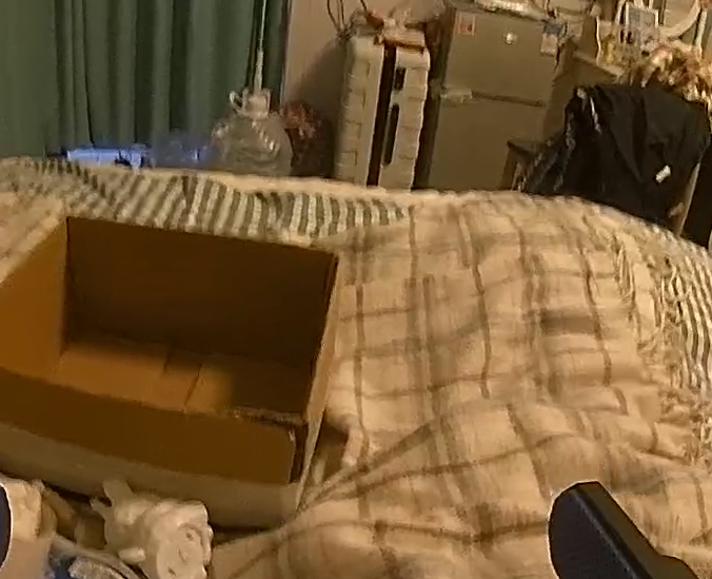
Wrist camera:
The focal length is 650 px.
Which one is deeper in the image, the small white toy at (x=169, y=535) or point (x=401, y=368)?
point (x=401, y=368)

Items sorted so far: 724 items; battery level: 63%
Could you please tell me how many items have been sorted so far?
724 items

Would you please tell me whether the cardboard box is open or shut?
Open

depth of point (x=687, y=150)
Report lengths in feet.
4.8

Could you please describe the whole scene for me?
A cardboard box rests on a bed covered with a beige plaid blanket, with striped bedding underneath and a small white figure near the box. Behind the bed are a green curtain, a large clear bottle, a pale suitcase and a grey fridge. Dark clothing is draped at the right, near a cluttered surface.

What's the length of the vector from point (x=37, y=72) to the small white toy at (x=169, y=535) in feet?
7.6

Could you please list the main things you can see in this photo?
Cardboard box, plaid blanket, small white figure, suitcase, fridge, curtain, dark clothing

